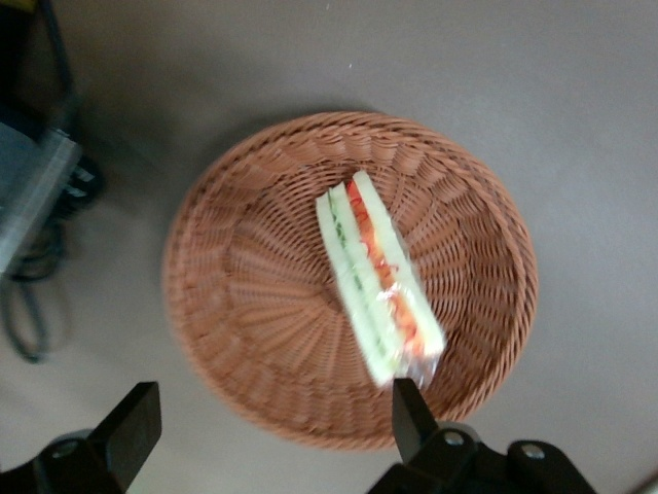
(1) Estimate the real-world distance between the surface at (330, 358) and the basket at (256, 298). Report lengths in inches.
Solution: 3.6 in
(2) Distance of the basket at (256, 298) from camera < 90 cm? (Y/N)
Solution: Y
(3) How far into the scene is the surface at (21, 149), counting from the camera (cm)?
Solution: 26.8 cm
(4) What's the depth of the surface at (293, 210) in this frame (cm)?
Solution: 33.4 cm
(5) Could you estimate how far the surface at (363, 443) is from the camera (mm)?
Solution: 359 mm
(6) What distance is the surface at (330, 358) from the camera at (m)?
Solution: 0.380 m
